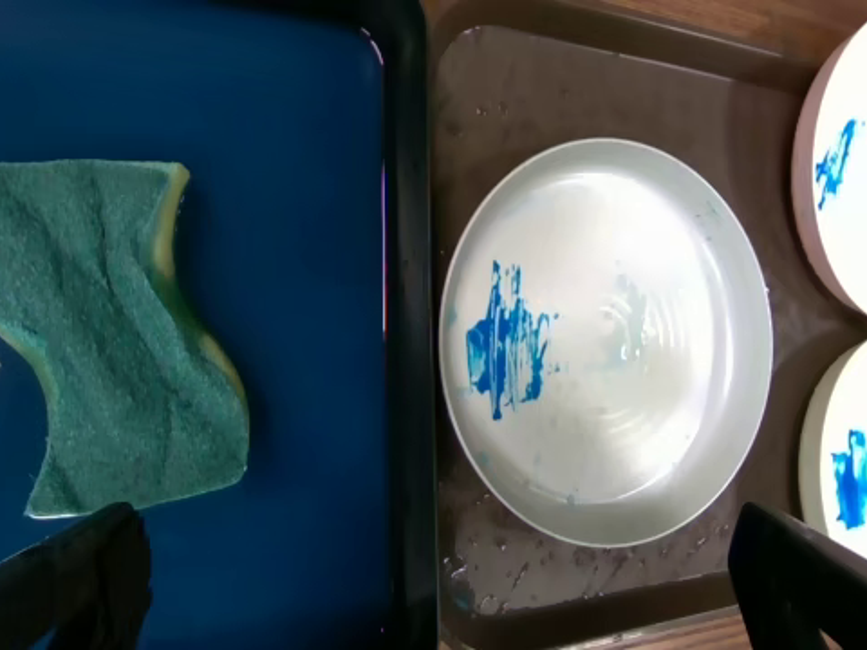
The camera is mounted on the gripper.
For alignment with the green sponge located at x=55, y=226, is a rightward move of the end effector required? (Y/N)
N

Estimate how much forward motion is left before the fingertips draw level with the green sponge located at x=55, y=226. Answer in cm.
I'd say 10.4 centimeters.

